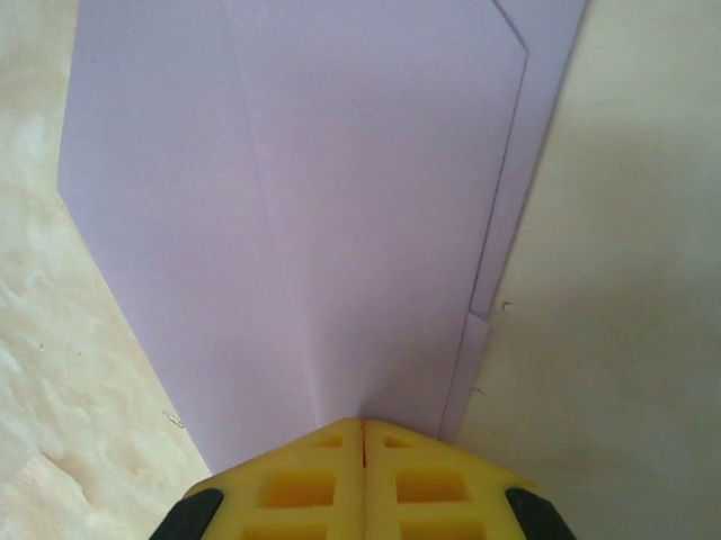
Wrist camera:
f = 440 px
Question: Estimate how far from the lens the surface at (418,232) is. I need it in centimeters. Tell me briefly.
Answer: The depth is 8.0 cm.

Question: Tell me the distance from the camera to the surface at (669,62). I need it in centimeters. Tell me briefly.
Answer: Around 6.1 cm.

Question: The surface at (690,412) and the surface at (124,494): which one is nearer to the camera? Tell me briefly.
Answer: The surface at (690,412), I think.

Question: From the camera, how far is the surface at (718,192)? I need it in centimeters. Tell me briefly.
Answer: Approximately 6.2 cm.

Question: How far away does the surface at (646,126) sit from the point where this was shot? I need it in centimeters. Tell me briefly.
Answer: 6.4 cm.

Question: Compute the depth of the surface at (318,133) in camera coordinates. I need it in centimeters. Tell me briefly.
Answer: Looks like 8.3 cm.

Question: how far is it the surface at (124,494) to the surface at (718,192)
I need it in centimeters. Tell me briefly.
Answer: ~15.8 cm

